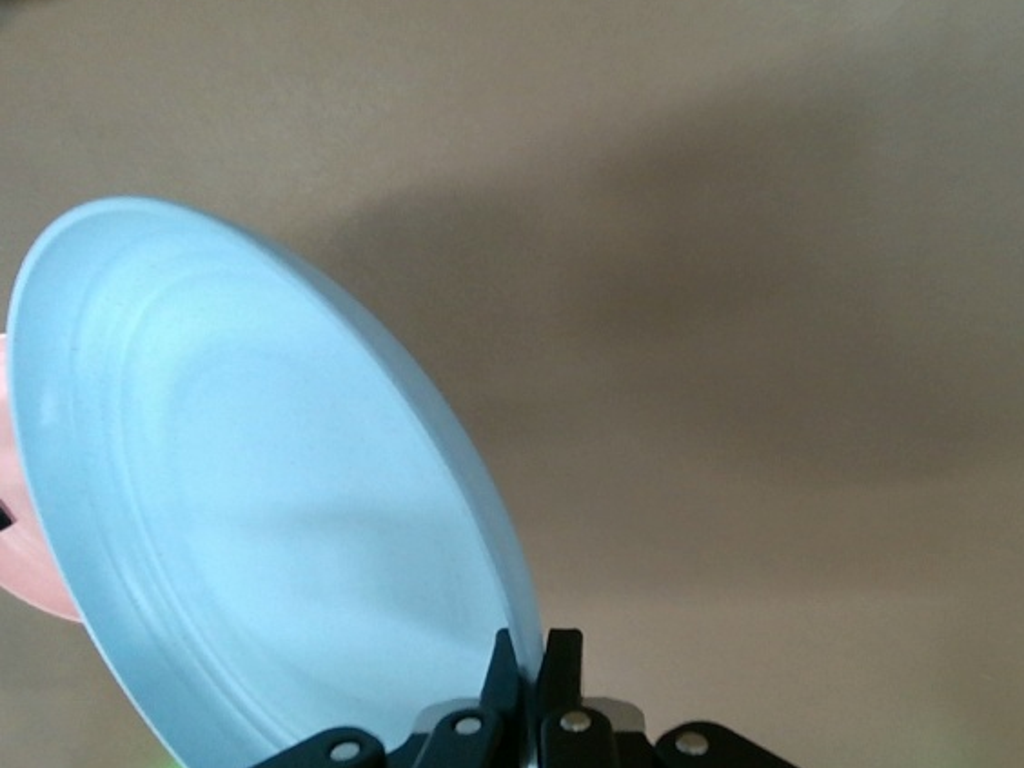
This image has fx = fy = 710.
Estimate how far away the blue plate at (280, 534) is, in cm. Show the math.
True span ~ 16.3 cm
Opposite edges: (112, 201), (379, 735)
Apparent span = sqrt((379 - 112)**2 + (735 - 201)**2) = 597 px
Distance from the camera = focal length * true span / apparent span = 710 * 16.3 / 597 = 19.4 cm
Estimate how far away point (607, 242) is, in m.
0.35
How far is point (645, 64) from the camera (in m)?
0.31
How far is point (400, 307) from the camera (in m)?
0.40
